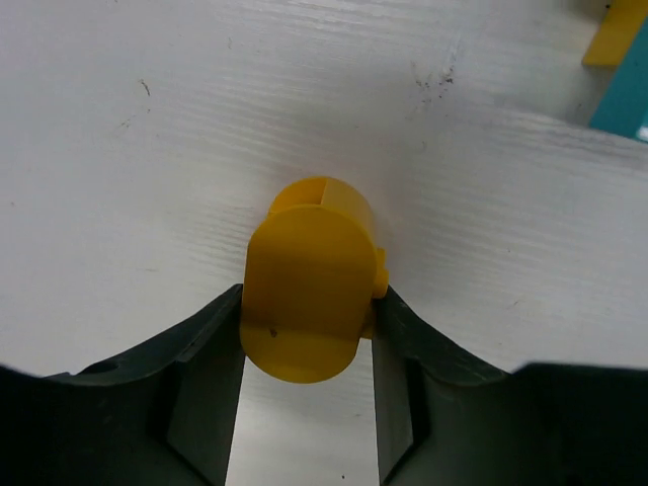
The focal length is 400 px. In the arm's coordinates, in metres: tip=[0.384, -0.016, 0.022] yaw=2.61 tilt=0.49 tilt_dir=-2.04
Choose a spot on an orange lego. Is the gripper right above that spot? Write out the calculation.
Orange lego: at (305, 289)
Going straight down, the gripper lands at: (305, 294)
Offset right in the image: about 0.002 m
Offset up in the image: about 0.018 m
Image right, in the arm's axes = (cos(yaw), sin(yaw)) = (cos(2.61), sin(2.61)) = (-0.862, 0.507)
Image up, in the arm's axes = (-sin(yaw), cos(yaw)) = (-0.507, -0.862)
Move = offset right * image right + offset up * image up = 0.002 * (-0.862, 0.507) + 0.018 * (-0.507, -0.862) = (-0.011, -0.015) m
Goal = tip + move = (0.384, -0.016) + (-0.011, -0.015) = (0.373, -0.031) m
Distance to move = sqrt((-0.011)^2 + (-0.015)^2) = 0.019 m
Lined up (within 0.02 m)? 0.019 < 0.02, so yes
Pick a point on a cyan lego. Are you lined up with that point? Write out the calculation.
Cyan lego: at (623, 101)
Going straight down, the gripper lands at: (305, 294)
Offset right in the image: about 0.076 m
Offset up in the image: about 0.069 m
Image right, in the arm's axes = (cos(yaw), sin(yaw)) = (cos(2.61), sin(2.61)) = (-0.862, 0.507)
Image up, in the arm's axes = (-sin(yaw), cos(yaw)) = (-0.507, -0.862)
Move = offset right * image right + offset up * image up = 0.076 * (-0.862, 0.507) + 0.069 * (-0.507, -0.862) = (-0.100, -0.021) m
Goal = tip + move = (0.384, -0.016) + (-0.100, -0.021) = (0.284, -0.037) m
Distance to move = sqrt((-0.100)^2 + (-0.021)^2) = 0.102 m
Lined up (within 0.02 m)? 0.102 >= 0.02, so no
